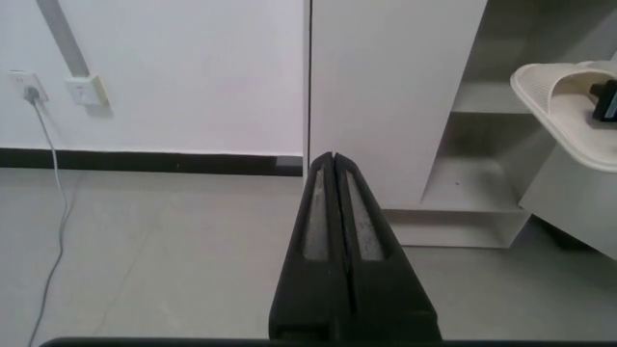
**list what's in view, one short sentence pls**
There's a black gripper, a grey floor, a white wall with outlets and a cable, a white cabinet with open shelves, and a cream curved object with a black part.

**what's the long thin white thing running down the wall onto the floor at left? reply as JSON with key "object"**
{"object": "power cable"}

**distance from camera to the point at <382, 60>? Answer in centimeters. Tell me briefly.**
It's about 45.3 centimeters away.

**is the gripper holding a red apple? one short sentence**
No, there's no red apple in the gripper.

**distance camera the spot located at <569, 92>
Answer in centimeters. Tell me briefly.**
The spot located at <569, 92> sits about 36.5 centimeters away.

